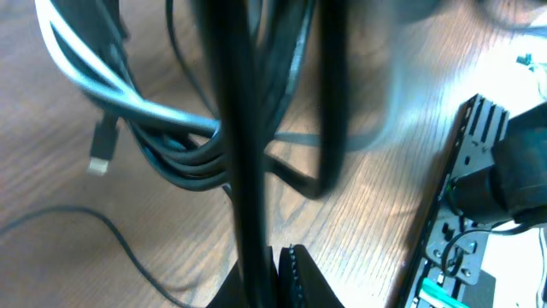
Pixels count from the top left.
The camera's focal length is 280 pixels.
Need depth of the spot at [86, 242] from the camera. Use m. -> 0.296 metres
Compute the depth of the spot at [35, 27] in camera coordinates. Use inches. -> 15.2 inches
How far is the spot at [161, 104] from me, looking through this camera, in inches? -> 14.7 inches
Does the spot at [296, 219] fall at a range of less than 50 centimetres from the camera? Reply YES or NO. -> YES
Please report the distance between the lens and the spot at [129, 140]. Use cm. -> 34.7 centimetres
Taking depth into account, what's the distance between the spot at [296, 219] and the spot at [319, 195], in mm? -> 45 millimetres
